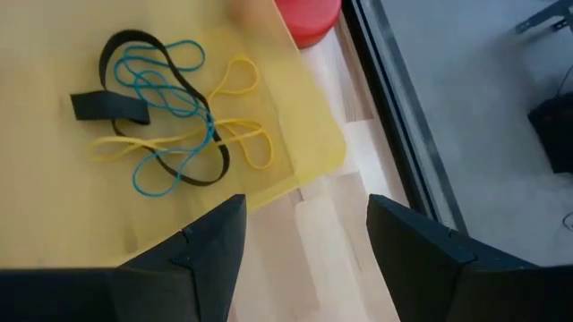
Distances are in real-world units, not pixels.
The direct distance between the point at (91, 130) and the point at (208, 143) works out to 0.089 meters.
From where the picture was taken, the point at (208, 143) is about 0.257 meters away.
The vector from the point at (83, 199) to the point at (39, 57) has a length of 0.117 meters.
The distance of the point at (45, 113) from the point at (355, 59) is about 0.312 meters.
